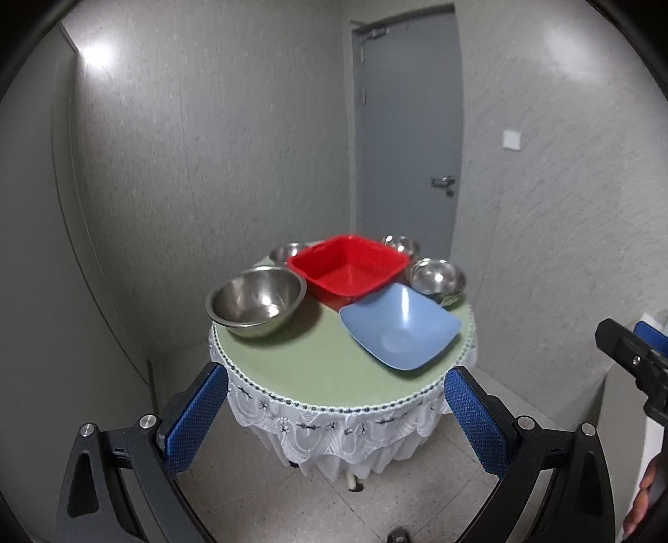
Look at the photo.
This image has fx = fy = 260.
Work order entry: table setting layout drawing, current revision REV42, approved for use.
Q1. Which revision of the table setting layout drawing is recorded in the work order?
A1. REV42

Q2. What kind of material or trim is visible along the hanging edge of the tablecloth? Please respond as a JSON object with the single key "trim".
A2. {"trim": "lace"}

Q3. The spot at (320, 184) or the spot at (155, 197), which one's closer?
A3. the spot at (155, 197)

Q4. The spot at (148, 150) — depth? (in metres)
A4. 1.05 m

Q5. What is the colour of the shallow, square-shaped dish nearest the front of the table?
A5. Light blue

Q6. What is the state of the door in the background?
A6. Shut

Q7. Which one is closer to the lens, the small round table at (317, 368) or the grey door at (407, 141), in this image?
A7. the small round table

